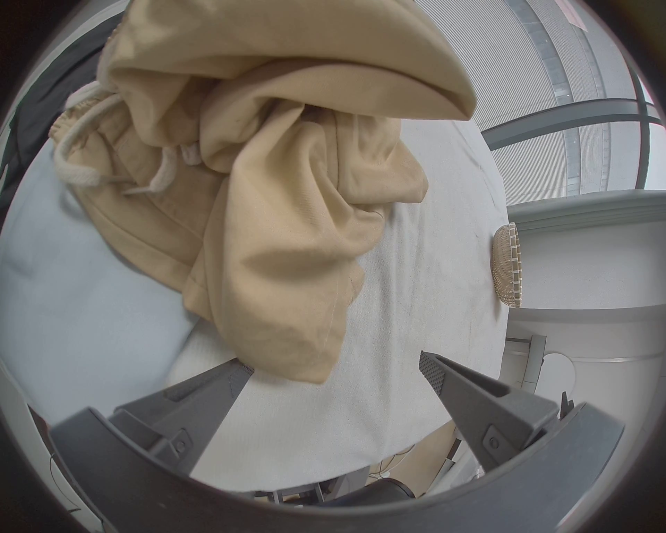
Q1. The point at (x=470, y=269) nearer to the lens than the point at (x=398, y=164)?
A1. No

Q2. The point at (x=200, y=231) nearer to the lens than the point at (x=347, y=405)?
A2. Yes

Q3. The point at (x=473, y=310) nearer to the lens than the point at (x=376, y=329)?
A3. No

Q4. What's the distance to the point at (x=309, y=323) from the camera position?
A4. 8.2 cm

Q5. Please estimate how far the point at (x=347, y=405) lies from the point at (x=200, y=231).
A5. 18.6 cm

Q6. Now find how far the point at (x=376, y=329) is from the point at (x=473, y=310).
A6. 31.3 cm

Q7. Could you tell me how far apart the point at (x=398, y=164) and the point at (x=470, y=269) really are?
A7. 30.8 cm

